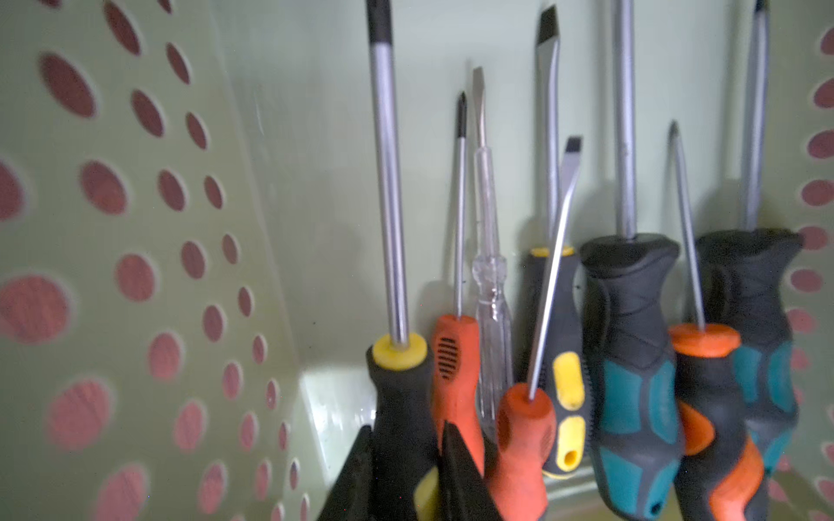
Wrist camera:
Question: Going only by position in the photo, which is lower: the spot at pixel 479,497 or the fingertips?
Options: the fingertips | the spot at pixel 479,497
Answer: the spot at pixel 479,497

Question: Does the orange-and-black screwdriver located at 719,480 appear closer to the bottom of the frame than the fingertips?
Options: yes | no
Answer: yes

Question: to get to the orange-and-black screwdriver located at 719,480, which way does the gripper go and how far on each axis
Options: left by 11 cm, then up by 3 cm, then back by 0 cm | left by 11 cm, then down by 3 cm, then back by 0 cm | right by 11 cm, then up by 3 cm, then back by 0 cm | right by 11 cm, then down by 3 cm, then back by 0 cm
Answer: right by 11 cm, then down by 3 cm, then back by 0 cm

